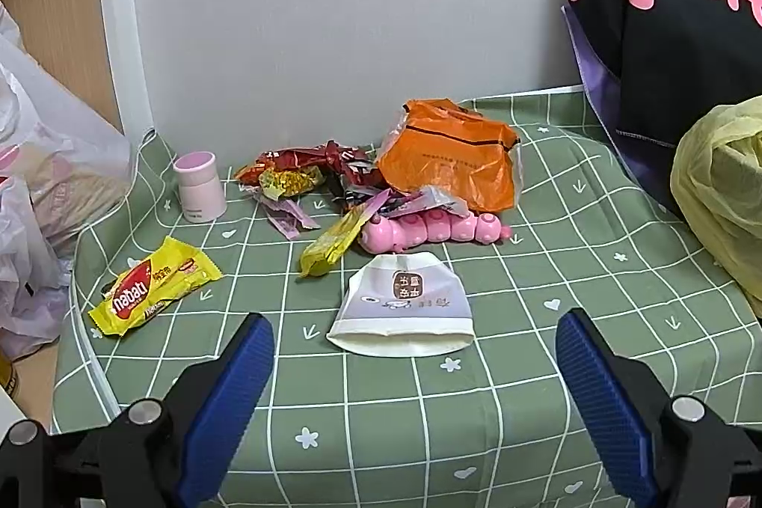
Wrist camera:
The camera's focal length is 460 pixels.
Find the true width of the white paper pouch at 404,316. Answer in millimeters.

95 millimeters

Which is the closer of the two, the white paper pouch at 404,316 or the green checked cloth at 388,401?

the green checked cloth

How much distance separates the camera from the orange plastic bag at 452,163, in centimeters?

45.5 centimeters

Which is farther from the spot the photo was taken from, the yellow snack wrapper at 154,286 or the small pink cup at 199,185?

the small pink cup

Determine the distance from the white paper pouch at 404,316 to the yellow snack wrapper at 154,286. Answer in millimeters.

222 millimeters

